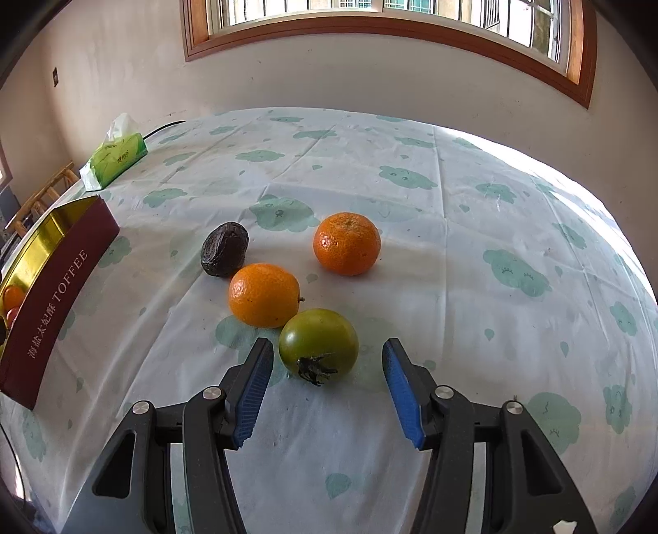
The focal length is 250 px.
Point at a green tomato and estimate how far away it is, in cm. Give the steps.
Location: (318, 341)
Opposite edges: (282, 361), (353, 329)
Span in pixels = √((353 − 282)² + (361 − 329)²) = 78 px
Real span ≈ 3.5 cm
Distance = focal length × real span ÷ span in pixels = 250 × 3.5 ÷ 78 = 11.2 cm
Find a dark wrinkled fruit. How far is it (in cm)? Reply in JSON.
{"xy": [225, 247], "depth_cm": 14.6}
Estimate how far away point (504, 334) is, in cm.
13.1
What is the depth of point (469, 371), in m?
0.119
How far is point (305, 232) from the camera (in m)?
0.191
